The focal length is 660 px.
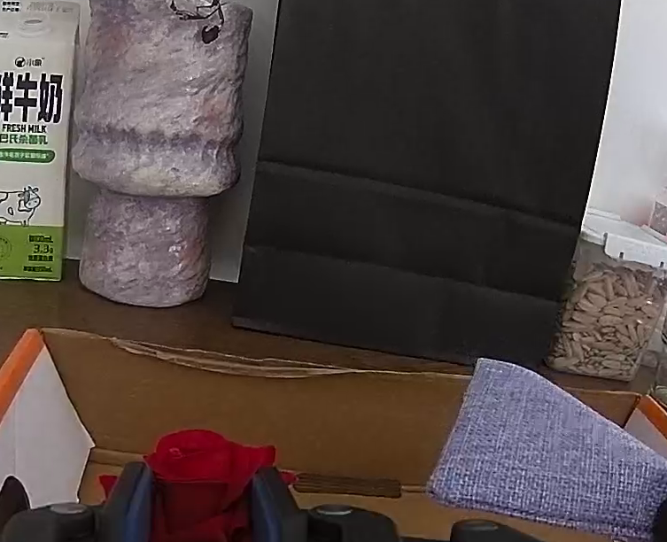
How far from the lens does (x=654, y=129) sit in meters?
0.595

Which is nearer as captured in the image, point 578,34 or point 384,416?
point 384,416

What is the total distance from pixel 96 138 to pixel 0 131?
3.48 inches

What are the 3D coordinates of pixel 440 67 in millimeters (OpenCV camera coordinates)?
(83, -149, 472)

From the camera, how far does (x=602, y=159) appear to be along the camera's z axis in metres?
0.604

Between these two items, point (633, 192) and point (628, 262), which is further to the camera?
point (633, 192)

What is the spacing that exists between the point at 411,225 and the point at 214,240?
0.571 feet

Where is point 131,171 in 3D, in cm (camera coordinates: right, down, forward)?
(-14.5, -7.4, 46.2)

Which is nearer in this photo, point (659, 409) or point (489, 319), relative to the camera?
point (659, 409)

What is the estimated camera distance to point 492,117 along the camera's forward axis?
479 mm

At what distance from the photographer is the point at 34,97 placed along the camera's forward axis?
47.3cm

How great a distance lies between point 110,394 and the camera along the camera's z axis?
12.05 inches

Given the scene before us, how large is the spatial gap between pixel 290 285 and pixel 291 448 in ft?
0.630

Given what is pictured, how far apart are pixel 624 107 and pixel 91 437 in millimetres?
550

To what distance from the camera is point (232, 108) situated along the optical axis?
0.492 meters

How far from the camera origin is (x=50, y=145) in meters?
0.489

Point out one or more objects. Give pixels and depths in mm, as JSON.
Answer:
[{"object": "purple fabric pouch", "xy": [537, 455], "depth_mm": 196}, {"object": "black paper bag", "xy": [422, 133], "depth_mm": 483}, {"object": "fresh milk carton", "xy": [24, 141], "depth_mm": 481}, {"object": "open cardboard box", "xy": [326, 407], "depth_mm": 326}]

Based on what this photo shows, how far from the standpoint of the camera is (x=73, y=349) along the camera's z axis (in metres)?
0.296
